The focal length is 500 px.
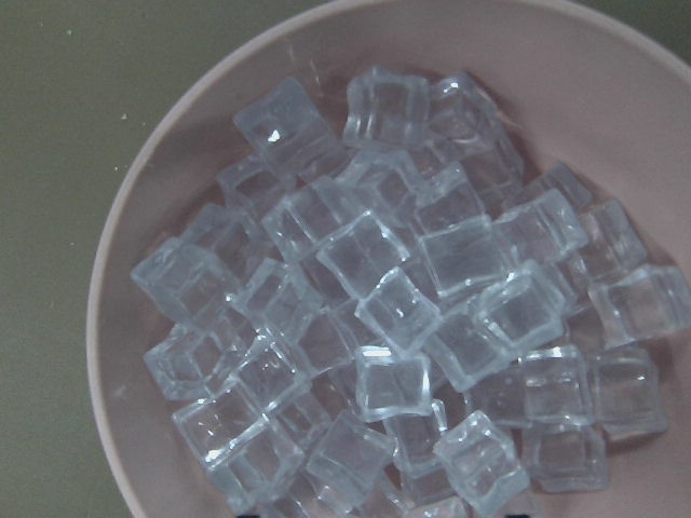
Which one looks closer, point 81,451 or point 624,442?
point 624,442

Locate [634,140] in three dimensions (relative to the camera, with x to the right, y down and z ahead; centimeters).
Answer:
(9.2, -3.9, 16.0)

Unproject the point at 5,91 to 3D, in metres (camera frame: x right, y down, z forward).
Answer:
(-0.167, -0.084, 0.245)

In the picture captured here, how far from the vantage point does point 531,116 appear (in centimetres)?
16.8

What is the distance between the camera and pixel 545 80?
0.521 feet

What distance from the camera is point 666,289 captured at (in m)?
0.170

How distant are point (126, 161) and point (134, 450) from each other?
14.6cm

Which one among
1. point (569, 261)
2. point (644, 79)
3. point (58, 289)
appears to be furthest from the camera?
point (58, 289)

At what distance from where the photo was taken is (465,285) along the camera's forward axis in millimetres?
165

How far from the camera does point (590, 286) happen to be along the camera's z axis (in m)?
0.167

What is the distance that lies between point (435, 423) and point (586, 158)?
10.8 centimetres

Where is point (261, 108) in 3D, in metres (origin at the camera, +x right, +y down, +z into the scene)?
(-0.025, -0.046, 0.150)

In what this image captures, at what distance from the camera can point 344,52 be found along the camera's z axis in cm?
14.6

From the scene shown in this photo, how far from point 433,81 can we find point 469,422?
0.117m

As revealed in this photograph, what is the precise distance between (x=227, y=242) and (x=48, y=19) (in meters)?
0.174

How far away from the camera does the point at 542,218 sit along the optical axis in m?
0.169

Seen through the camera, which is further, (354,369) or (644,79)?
(354,369)

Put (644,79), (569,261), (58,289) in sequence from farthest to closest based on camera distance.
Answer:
(58,289) → (569,261) → (644,79)

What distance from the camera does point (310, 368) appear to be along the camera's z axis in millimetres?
174

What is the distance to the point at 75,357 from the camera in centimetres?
24.5

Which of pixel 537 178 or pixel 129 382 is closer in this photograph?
pixel 129 382

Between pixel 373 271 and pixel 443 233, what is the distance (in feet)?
0.087

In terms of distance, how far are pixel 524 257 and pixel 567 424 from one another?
0.063 m
